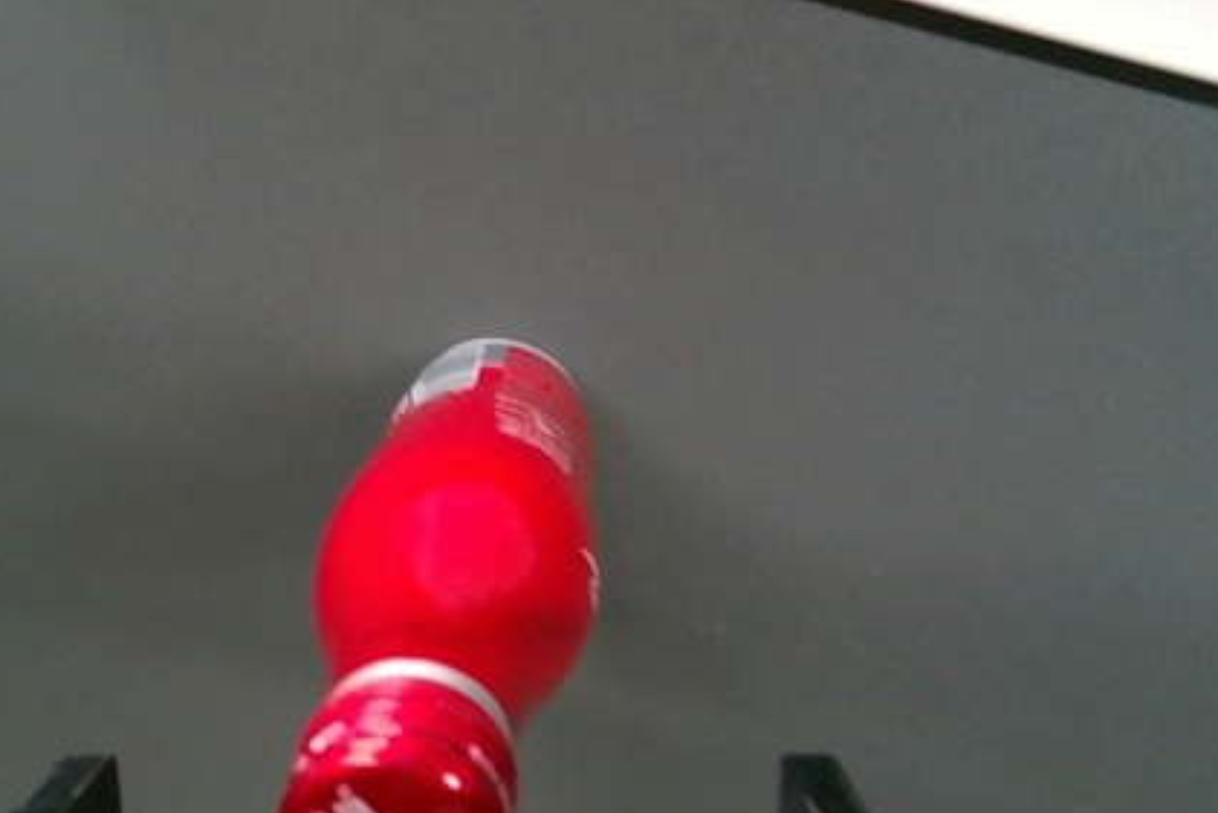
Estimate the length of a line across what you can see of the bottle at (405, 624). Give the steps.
True size ≈ 4.5 cm
Edge pixels: (316, 593), (561, 680)
Size in pixels = √((561 − 316)² + (680 − 593)²) = 260 px
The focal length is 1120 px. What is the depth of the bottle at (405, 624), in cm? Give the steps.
Depth = focal length × true size ÷ size in pixels = 1120 × 4.5 ÷ 260 = 19.4 cm
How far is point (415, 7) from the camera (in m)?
0.285
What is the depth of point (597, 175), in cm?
29.4
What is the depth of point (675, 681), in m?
0.326
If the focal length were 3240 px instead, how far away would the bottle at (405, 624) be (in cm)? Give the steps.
Depth = focal length × true size ÷ size in pixels = 3240 × 4.5 ÷ 260 = 56.1 cm
